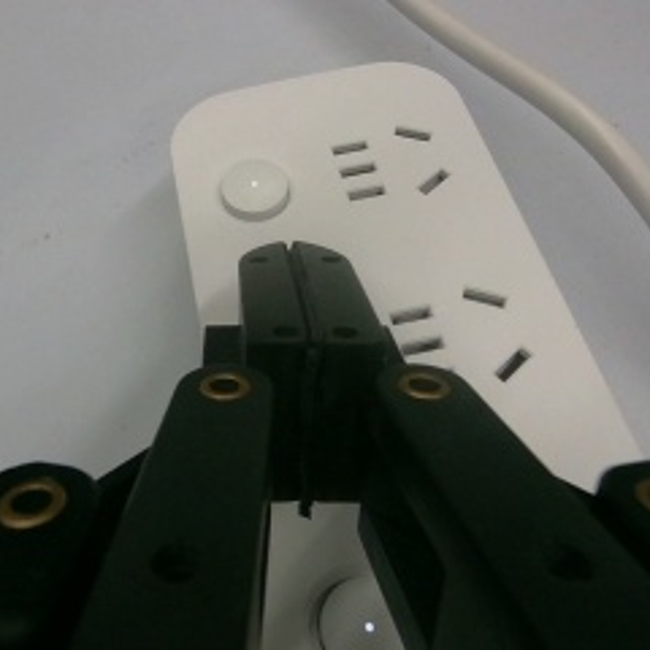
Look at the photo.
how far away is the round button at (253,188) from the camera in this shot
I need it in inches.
~5.1 inches
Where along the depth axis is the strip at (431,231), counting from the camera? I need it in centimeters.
~12.1 centimeters
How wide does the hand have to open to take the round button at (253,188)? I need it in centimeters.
~1.5 centimeters
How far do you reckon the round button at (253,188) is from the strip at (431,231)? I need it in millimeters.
~39 millimeters
